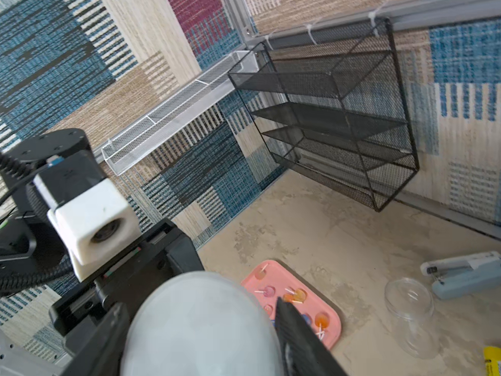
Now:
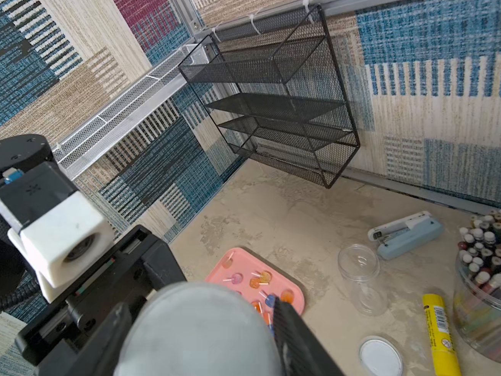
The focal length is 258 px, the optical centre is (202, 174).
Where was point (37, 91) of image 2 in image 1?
[96, 90]
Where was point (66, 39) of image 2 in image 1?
[125, 42]
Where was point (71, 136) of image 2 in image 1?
[121, 133]
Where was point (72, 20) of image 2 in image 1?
[132, 24]
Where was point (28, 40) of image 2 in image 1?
[92, 42]
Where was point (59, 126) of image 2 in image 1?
[111, 123]
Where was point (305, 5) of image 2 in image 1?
[371, 18]
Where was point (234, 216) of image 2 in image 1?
[270, 227]
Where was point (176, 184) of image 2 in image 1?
[214, 187]
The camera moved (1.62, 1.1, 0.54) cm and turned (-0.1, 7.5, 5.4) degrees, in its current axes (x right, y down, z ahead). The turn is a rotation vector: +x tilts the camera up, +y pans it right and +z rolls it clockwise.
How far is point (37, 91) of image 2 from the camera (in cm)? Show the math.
Match in image 1: (96, 90)
Lens distortion: small, but non-square pixels can throw off triangulation
Depth by eye ≈ 58.3 cm
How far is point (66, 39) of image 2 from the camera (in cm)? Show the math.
Match in image 1: (125, 42)
Lens distortion: small, but non-square pixels can throw off triangulation
Depth by eye ≈ 58.7 cm
